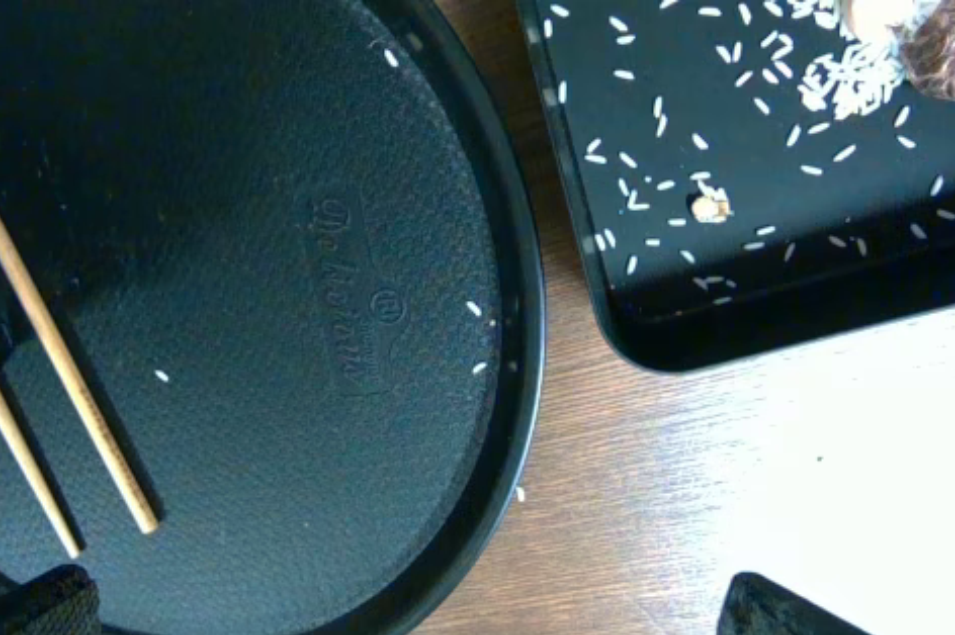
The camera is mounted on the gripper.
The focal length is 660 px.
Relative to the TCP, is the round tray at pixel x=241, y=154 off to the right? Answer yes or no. no
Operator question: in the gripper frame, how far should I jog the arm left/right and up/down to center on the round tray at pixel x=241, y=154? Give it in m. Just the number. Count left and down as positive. (0.065, -0.039)
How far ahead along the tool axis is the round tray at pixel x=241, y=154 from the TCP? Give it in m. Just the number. 0.194
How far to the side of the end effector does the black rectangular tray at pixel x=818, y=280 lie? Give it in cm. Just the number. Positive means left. -14.8
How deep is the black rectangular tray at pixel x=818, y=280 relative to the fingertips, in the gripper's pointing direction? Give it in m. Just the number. 0.155
